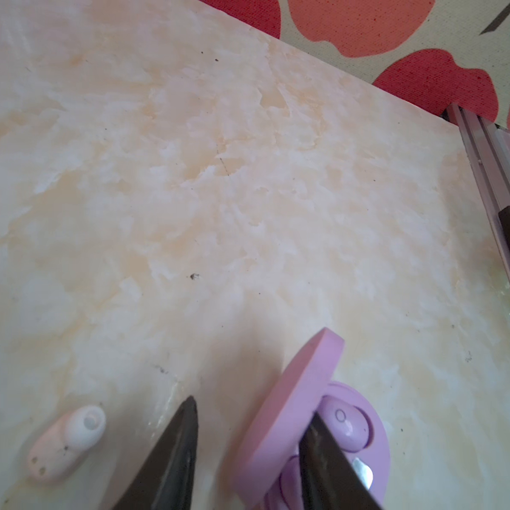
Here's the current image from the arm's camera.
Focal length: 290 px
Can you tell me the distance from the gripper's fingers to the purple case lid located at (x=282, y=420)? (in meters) 0.019 meters
